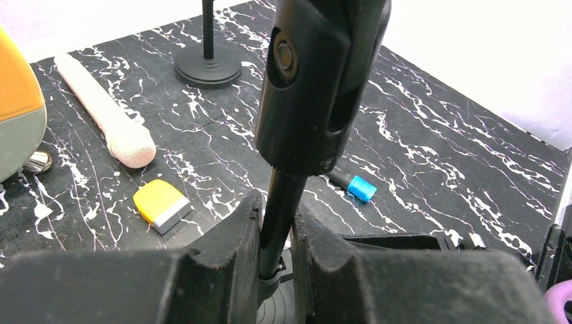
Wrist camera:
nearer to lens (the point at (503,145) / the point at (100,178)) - The point at (100,178).
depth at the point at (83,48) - 0.473 meters.
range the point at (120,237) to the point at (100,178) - 0.083 meters.
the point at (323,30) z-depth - 0.065 meters.
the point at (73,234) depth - 0.297 meters.
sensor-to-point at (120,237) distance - 0.304 meters.
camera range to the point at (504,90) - 0.580 meters.
